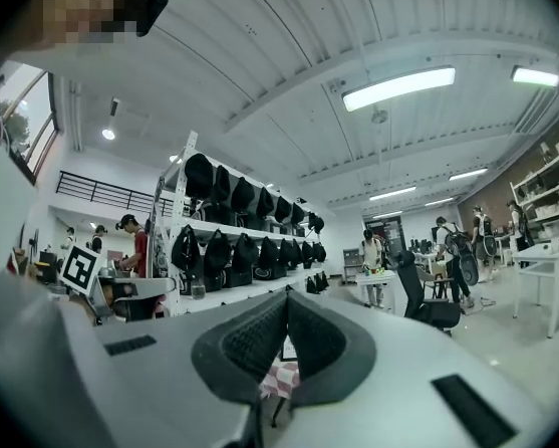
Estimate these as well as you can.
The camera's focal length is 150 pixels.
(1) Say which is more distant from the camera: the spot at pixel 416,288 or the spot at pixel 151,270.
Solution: spot at pixel 416,288
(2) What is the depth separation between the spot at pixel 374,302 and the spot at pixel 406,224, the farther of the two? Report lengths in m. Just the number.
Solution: 1.86
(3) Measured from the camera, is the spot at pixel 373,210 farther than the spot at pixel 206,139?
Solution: yes
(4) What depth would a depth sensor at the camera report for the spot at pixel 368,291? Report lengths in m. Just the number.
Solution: 2.61
